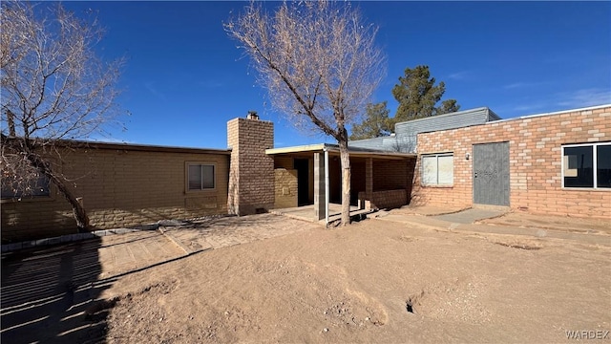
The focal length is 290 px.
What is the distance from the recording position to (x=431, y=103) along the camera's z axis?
2534 cm

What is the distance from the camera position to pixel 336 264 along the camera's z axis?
17.3 feet

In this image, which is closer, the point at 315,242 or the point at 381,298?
the point at 381,298

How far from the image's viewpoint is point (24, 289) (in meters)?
4.46

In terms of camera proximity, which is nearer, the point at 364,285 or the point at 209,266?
the point at 364,285

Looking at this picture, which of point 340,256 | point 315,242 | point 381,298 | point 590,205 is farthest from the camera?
point 590,205

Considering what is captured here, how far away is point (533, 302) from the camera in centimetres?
357

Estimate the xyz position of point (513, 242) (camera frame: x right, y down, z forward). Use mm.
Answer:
(4680, 1581, 6449)

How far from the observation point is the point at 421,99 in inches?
1012

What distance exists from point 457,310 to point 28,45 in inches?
365

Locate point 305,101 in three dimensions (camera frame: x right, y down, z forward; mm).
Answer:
(-14, -2036, 8305)

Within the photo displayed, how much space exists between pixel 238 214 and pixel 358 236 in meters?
5.06

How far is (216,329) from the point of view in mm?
3170

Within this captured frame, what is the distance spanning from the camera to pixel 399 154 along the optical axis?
477 inches

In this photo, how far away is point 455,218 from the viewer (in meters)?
9.05

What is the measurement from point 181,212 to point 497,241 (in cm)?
926

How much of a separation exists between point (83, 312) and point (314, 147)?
6758mm

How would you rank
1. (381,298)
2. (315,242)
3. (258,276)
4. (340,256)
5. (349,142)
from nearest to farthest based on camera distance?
(381,298) → (258,276) → (340,256) → (315,242) → (349,142)

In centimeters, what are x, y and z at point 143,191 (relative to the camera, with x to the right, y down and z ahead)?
(-513, 62, 907)

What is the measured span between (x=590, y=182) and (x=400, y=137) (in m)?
7.11

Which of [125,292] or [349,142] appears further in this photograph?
[349,142]

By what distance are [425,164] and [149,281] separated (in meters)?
11.7

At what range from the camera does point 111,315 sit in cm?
354
